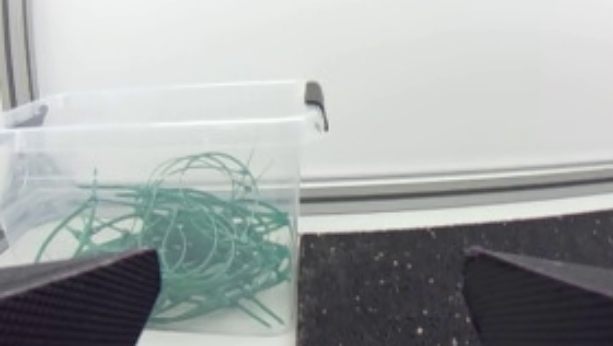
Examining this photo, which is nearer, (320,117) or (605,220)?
(320,117)

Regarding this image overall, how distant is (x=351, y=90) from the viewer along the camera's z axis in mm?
607

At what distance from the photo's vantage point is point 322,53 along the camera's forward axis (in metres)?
0.59

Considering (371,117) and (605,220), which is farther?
(371,117)

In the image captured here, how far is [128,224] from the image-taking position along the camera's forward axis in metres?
0.34

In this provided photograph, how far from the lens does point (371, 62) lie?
59.5 cm

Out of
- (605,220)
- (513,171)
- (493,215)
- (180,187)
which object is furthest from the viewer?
(513,171)

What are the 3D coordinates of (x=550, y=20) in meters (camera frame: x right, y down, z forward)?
(0.323, -0.195, 0.576)

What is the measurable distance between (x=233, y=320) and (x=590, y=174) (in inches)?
20.05

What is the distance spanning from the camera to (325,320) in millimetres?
372

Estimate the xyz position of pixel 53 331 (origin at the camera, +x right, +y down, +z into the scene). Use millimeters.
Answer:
(-35, 23, 60)

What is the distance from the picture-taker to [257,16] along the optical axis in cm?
57.7

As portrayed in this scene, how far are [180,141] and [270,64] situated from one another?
31.5cm

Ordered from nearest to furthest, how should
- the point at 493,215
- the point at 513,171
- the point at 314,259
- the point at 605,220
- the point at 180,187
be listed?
1. the point at 180,187
2. the point at 314,259
3. the point at 605,220
4. the point at 493,215
5. the point at 513,171

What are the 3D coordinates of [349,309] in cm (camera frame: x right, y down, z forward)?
(3.4, 11.0, 38.6)

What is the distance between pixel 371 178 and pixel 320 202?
0.07m

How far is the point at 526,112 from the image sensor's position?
0.62 m

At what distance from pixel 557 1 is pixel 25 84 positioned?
0.71 m

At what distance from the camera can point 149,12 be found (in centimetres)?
57.3

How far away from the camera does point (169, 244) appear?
1.133 feet

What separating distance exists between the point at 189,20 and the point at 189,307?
362 mm

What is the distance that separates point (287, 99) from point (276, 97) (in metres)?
0.01
